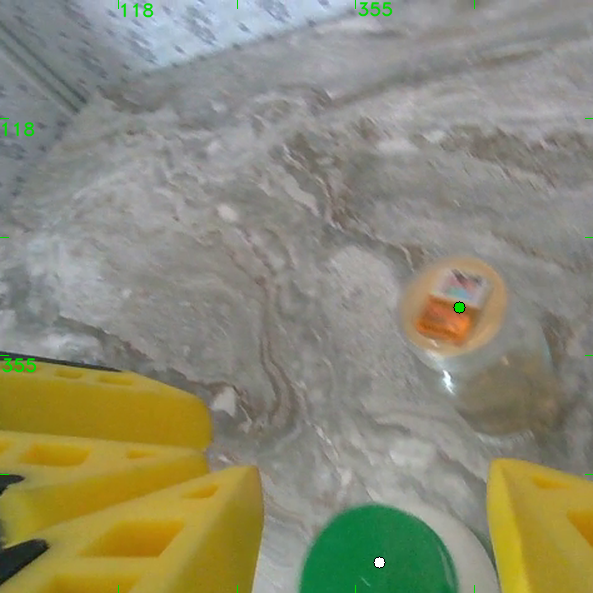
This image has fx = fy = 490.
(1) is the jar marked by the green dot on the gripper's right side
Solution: Yes
